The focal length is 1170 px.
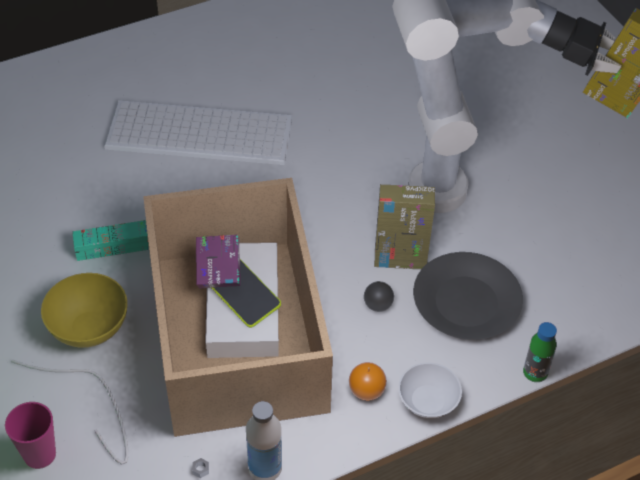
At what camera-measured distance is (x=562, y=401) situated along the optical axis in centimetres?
279.6

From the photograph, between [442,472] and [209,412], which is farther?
[442,472]

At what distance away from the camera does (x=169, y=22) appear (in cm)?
256.6

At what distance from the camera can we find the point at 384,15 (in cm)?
259.2

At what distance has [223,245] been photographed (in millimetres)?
2015

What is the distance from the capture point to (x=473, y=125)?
206.5 centimetres

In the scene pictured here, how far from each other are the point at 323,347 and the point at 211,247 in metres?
0.314

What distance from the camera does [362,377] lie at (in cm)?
192.2

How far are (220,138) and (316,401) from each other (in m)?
0.650

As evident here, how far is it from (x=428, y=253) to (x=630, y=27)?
1.756ft

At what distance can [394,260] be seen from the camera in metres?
2.121

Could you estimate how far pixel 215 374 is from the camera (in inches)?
70.52

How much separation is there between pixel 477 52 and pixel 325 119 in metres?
0.389

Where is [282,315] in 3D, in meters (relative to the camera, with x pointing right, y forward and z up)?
(-0.066, 2.065, -0.133)

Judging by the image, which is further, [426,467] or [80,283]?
[426,467]

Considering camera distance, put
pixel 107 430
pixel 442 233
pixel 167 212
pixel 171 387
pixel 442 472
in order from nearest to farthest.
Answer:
pixel 171 387, pixel 107 430, pixel 167 212, pixel 442 233, pixel 442 472

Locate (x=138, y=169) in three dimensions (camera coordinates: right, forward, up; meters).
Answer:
(-0.355, 2.286, 0.138)
